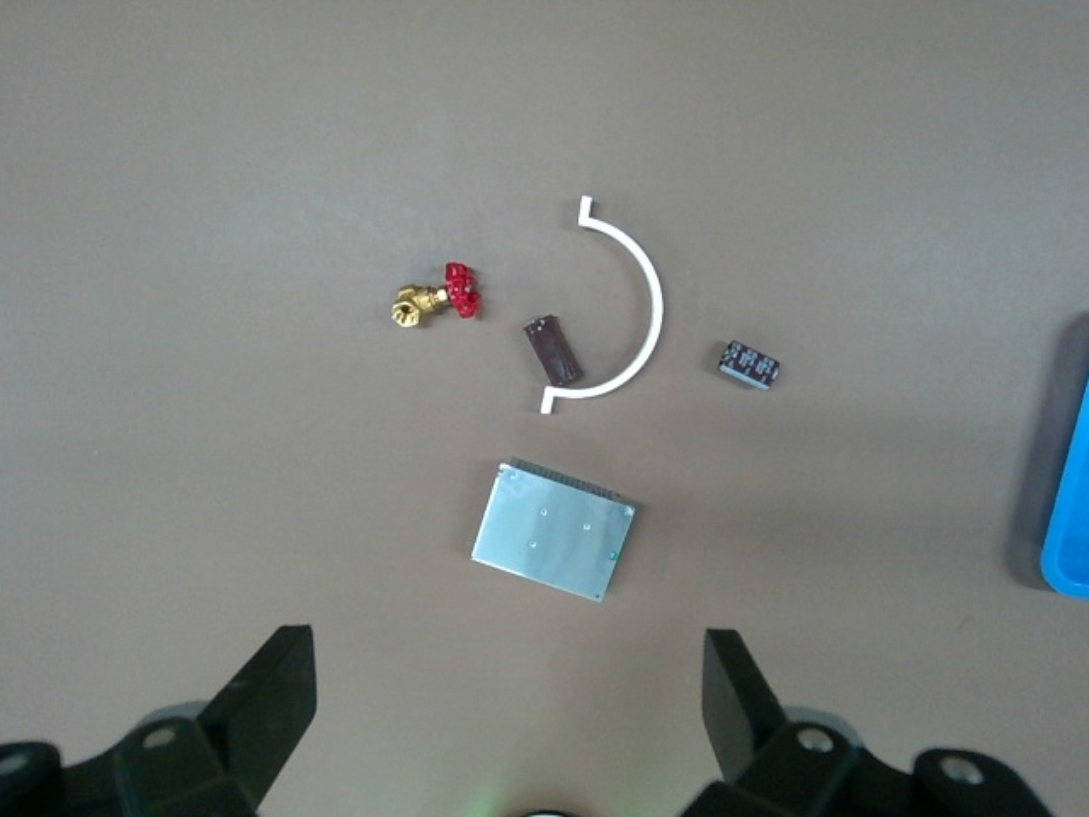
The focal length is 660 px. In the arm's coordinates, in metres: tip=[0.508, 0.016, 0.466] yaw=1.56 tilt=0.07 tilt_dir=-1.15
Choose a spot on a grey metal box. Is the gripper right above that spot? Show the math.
Grey metal box: at (552, 528)
Spot straight below the gripper: (572, 422)
Gap right in the picture ≈ -0.019 m
Gap up in the picture ≈ -0.095 m
Picture right, in the arm's axes = (cos(yaw), sin(yaw)) = (cos(1.56), sin(1.56)) = (0.011, 1.000)
Picture up, in the arm's axes = (-sin(yaw), cos(yaw)) = (-1.000, 0.011)
Move = gap right · picture right + gap up · picture up = -0.019 · (0.011, 1.000) + (-0.095) · (-1.000, 0.011) = (0.095, -0.020) m
Target = tip + move = (0.508, 0.016) + (0.095, -0.020) = (0.603, -0.004) m
Length of the move = √(0.095² + (-0.020)²) = 0.097 m
Lined up (within 0.02 m)? 0.097 ≥ 0.02, so no
